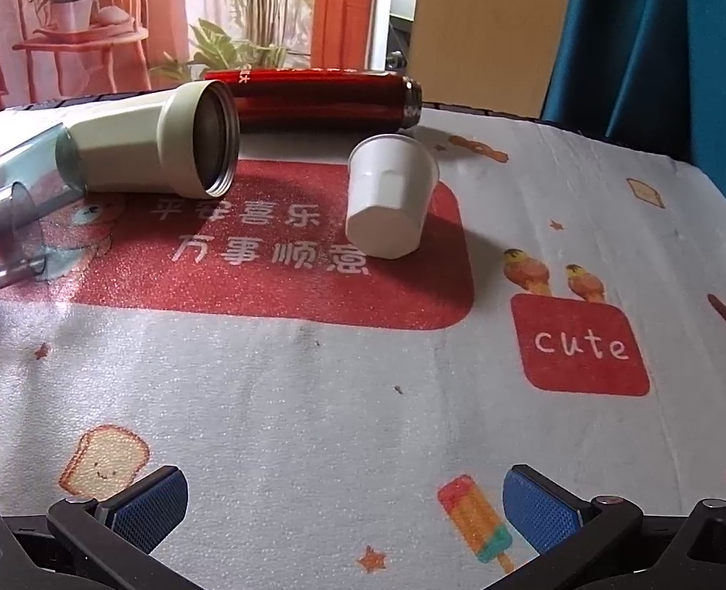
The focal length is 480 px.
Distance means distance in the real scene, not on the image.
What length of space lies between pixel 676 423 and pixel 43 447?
1.201 feet

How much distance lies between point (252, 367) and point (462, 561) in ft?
0.477

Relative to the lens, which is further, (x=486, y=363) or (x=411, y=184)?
(x=411, y=184)

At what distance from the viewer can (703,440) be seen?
24.3 centimetres

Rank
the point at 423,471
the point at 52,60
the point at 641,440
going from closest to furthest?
the point at 423,471 < the point at 641,440 < the point at 52,60

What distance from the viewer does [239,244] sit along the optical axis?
1.056 feet

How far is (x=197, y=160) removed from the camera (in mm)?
329

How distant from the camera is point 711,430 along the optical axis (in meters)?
0.248

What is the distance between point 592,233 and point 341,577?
12.89 inches

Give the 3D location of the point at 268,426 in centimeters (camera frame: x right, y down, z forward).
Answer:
(-4.7, 6.4, 23.0)

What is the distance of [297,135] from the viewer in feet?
1.423

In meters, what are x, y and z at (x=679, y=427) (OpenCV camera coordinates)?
(0.198, 0.075, 0.248)

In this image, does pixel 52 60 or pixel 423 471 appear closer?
pixel 423 471

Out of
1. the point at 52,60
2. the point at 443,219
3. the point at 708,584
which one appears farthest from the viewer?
the point at 52,60

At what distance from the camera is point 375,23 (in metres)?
0.785

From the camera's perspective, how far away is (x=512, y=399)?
25.4cm

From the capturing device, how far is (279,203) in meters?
0.356

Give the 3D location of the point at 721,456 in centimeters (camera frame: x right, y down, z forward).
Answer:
(23.0, 9.4, 23.4)

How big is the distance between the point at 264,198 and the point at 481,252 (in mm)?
164

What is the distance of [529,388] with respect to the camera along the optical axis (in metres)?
0.259

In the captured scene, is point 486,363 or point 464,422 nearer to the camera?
point 464,422

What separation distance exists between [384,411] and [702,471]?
0.201 m

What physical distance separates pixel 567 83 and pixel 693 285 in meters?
0.333
